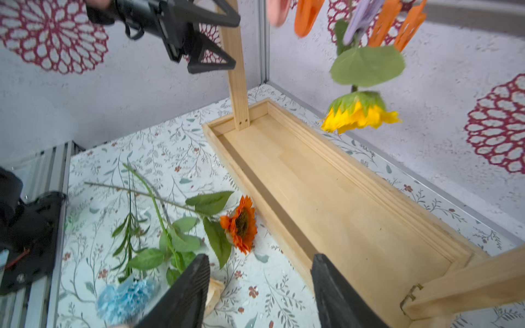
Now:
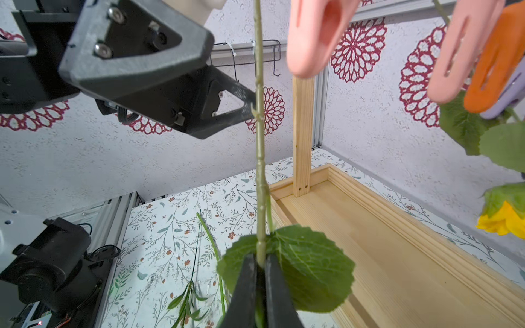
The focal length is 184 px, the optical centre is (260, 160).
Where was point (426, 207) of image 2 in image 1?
hidden
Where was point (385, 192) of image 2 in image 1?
[313, 120]
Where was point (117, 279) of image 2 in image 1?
[70, 217]
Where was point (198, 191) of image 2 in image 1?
[142, 134]
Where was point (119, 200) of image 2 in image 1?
[54, 151]
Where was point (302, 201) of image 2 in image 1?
[243, 134]
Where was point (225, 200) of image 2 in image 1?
[170, 140]
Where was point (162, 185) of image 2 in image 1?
[100, 131]
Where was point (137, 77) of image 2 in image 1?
moved
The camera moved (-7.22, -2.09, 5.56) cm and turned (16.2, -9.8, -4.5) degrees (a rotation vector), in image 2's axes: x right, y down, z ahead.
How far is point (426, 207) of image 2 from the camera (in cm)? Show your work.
In image 1: hidden, so can't triangulate
Depth ≈ 48.5 cm
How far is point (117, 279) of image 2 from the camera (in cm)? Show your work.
In image 1: (70, 217)
Lens distortion: small, but non-square pixels can throw off triangulation
Depth ≈ 37.5 cm
